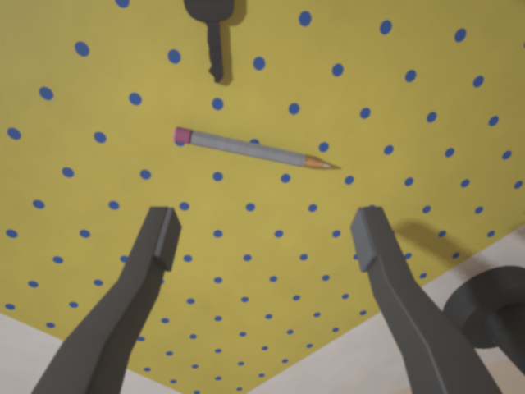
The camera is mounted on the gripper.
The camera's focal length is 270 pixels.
Q: What forward distance along the tool axis separates the fingertips from the pencil at (244, 148) in millimeters? Roughly is fine. Format: JSON
A: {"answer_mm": 61}
Q: How far forward, along the gripper's axis, is the key at (212, 20) from the tips of the jaws in millimeters? Roughly is fine. Format: JSON
A: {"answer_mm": 89}
Q: What lateral correction lines the TCP up with the key at (212, 20) in millimeters? Roughly is fine. Format: JSON Count right as positive.
A: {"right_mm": -26}
